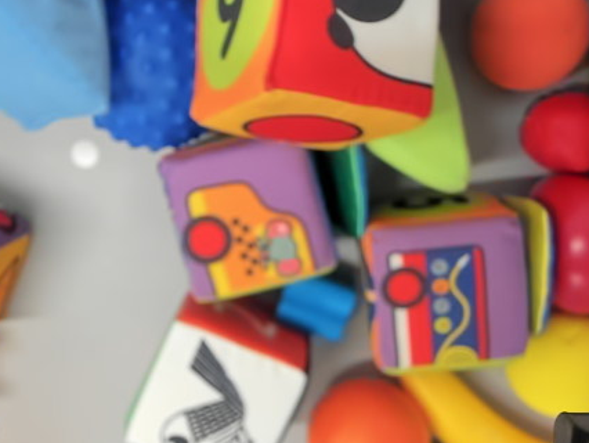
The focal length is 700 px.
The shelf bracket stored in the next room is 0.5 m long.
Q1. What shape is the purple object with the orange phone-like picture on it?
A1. A cube

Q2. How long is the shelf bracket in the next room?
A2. 0.5 m

Q3. How far back from the lens is the soft cube @ <309, 25> in centimetres? Roughly is fine. Write numbers in words.
A3. Twenty-six centimetres.

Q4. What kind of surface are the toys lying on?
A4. A plain, light grey surface

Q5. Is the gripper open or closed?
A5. I can't tell, because only a small dark piece that may be part of the gripper shows at the bottom right corner.

